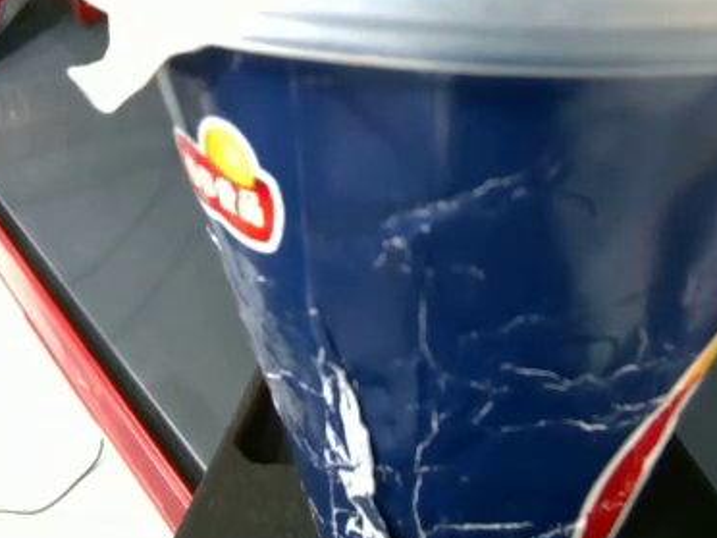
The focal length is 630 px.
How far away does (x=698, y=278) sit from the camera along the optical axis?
0.171 feet

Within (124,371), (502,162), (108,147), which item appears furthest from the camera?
(108,147)

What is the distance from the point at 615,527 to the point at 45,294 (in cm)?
38.1

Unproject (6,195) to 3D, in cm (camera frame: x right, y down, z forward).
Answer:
(-24.2, -5.0, 44.0)

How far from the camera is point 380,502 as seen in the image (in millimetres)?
65

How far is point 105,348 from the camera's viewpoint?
0.354 meters

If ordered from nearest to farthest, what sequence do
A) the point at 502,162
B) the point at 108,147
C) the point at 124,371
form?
the point at 502,162, the point at 124,371, the point at 108,147

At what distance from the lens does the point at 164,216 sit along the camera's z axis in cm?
41.0

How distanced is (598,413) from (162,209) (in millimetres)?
392

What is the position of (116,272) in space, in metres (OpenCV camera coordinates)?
(-0.147, 0.003, 0.386)

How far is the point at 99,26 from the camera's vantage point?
56.8 cm

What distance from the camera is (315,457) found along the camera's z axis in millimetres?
67

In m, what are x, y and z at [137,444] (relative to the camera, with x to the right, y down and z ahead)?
(-0.109, 0.087, 0.310)

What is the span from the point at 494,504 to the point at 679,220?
33 mm

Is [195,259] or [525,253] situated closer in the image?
[525,253]

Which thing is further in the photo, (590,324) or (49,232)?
(49,232)

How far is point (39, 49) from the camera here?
0.557 m

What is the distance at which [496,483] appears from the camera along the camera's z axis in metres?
0.061

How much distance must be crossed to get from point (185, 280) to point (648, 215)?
35.2cm

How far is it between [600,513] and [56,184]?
17.75 inches

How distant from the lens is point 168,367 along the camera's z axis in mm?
339

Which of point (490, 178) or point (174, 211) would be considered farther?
point (174, 211)

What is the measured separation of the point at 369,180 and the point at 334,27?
0.011 metres
